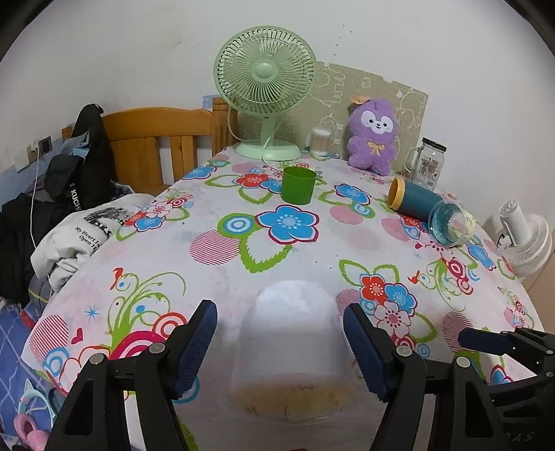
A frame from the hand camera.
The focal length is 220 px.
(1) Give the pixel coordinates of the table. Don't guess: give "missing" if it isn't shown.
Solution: column 240, row 279
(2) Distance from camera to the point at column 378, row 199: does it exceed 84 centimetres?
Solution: No
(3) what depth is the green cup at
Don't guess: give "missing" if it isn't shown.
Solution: 32.8 centimetres
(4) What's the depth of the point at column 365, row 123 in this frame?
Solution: 51.8 centimetres
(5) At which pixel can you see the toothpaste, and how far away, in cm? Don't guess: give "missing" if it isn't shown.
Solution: missing
